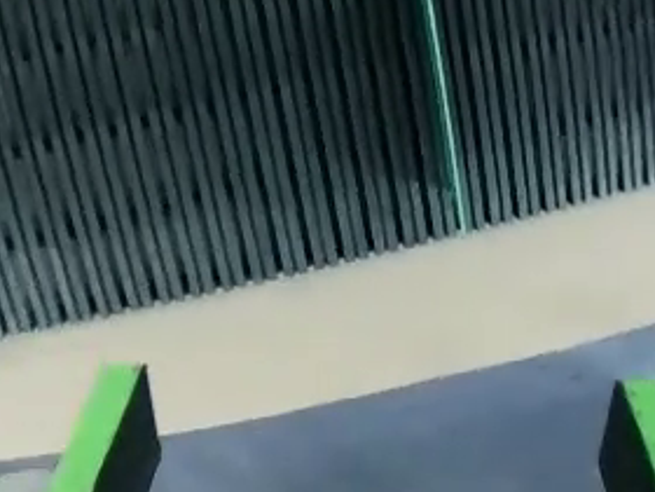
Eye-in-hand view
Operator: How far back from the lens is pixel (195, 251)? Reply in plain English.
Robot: 40.8 centimetres or so.
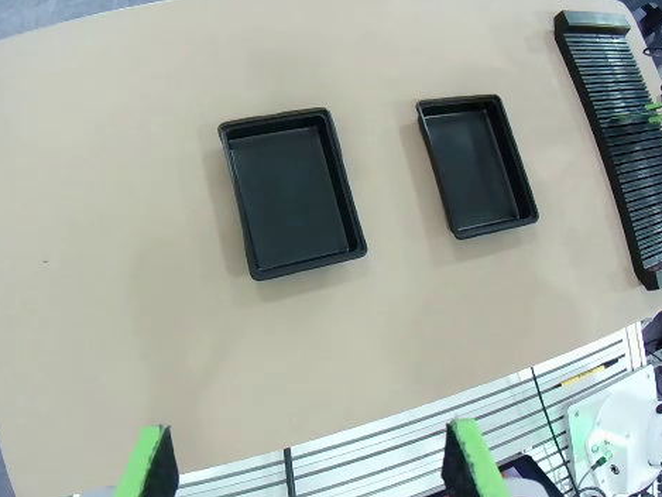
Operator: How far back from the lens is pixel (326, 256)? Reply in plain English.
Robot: 58.5 centimetres or so.
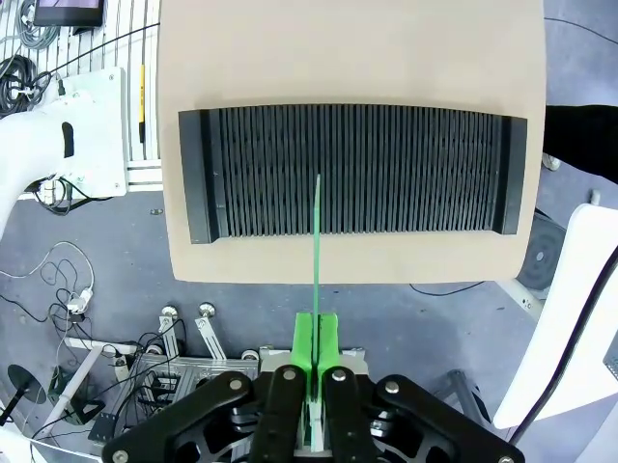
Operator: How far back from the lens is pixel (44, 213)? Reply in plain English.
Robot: 134.2 centimetres or so.
